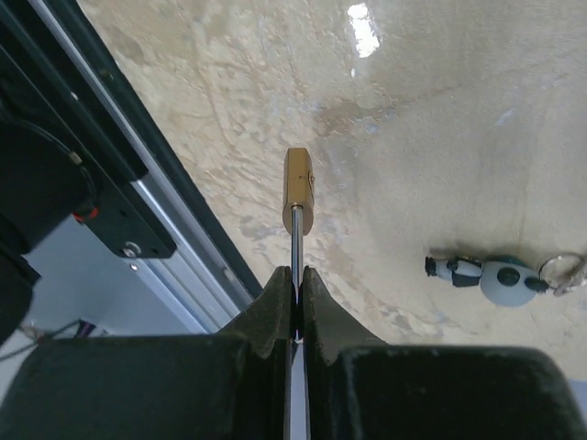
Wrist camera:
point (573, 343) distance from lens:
9in
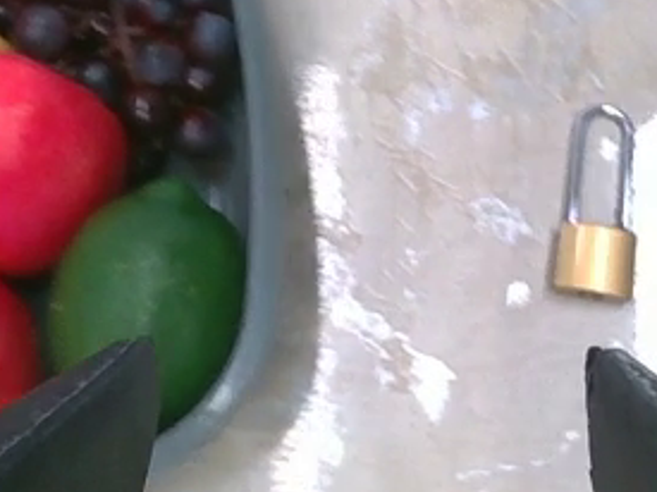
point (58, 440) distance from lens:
4in
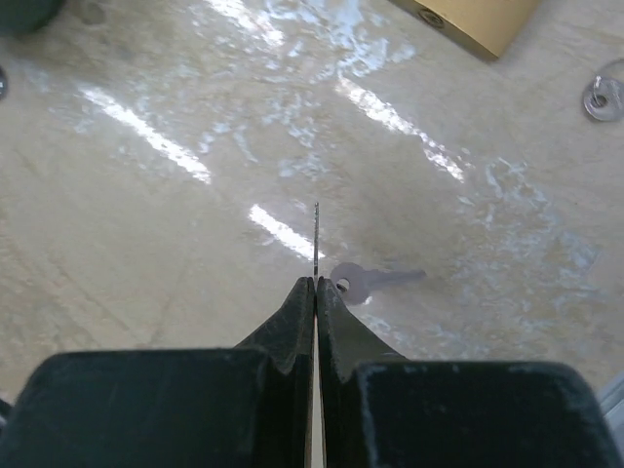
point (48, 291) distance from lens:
10in
